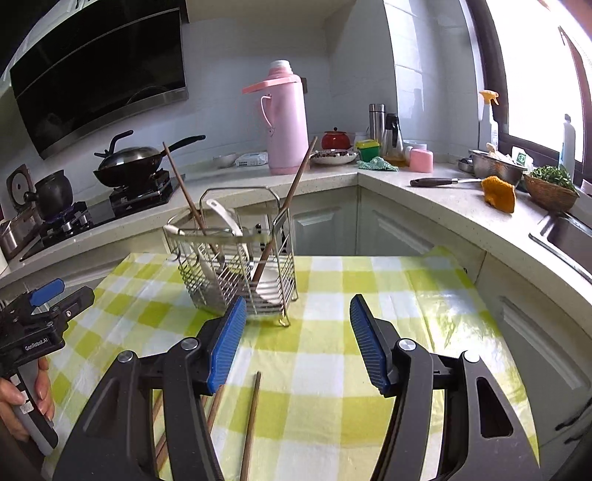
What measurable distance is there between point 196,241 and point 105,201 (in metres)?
0.966

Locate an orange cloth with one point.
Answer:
[498, 192]

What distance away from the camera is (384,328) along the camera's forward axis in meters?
0.088

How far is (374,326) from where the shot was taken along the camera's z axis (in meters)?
0.089

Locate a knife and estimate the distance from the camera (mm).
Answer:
(440, 181), 470 mm

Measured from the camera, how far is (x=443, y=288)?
12.79 inches

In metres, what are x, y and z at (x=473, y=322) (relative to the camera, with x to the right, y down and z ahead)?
(0.261, 0.117, 0.249)

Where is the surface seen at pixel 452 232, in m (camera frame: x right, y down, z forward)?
(0.315, -0.023, 0.387)

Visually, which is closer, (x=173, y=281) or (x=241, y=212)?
(x=173, y=281)

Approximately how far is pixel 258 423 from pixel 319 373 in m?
0.091

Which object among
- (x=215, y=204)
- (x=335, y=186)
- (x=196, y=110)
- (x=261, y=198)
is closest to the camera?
(x=215, y=204)

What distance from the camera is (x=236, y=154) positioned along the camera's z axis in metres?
0.931

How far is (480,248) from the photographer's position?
1.062 ft

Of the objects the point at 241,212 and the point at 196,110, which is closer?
the point at 241,212

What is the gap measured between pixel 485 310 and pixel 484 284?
3.70 inches

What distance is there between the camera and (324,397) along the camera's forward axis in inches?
7.99

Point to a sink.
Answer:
[570, 237]

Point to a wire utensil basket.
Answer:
(237, 274)

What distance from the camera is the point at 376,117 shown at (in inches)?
27.81

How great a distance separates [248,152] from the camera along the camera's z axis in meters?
1.051

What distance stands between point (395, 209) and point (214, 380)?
1.913ft
